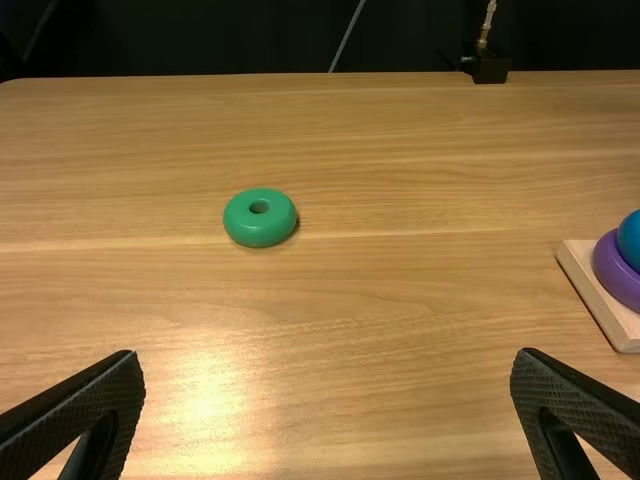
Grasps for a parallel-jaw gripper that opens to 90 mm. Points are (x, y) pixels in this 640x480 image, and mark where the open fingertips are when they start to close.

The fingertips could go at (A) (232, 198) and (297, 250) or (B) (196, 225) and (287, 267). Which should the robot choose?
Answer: A

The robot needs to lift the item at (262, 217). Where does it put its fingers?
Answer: [[211, 229], [309, 217]]

